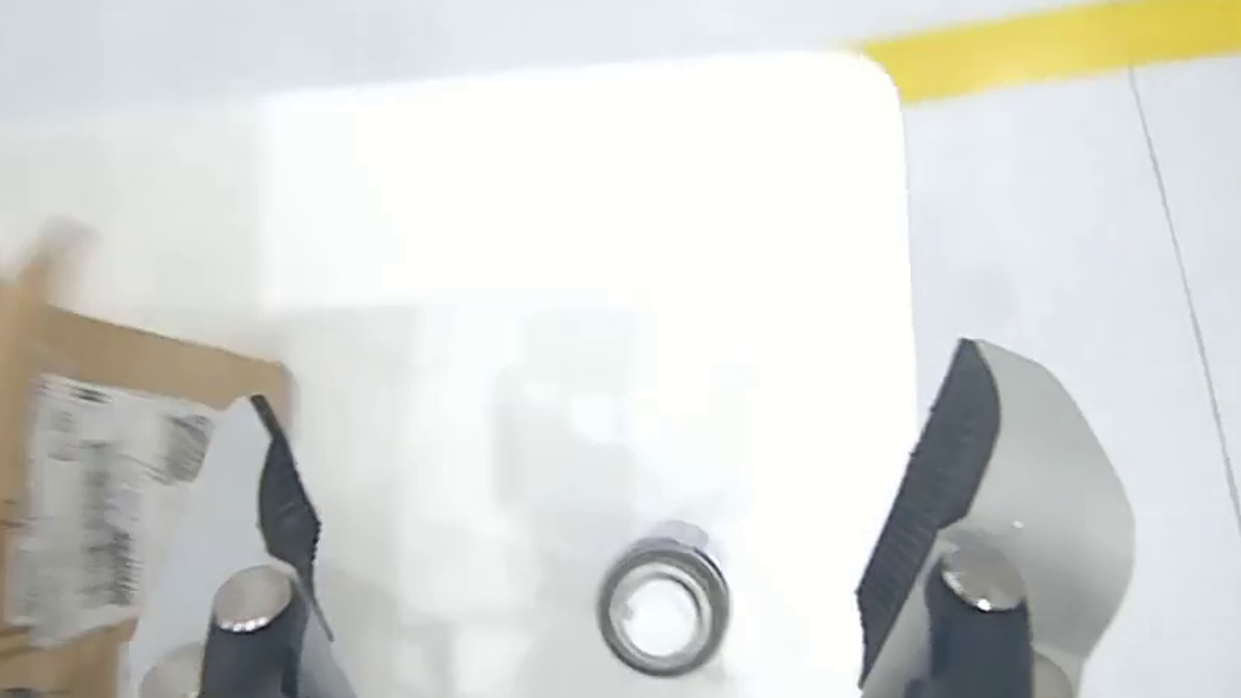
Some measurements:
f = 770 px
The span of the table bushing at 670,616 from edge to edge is 4.1 centimeters.
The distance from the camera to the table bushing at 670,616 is 23.6 centimeters.
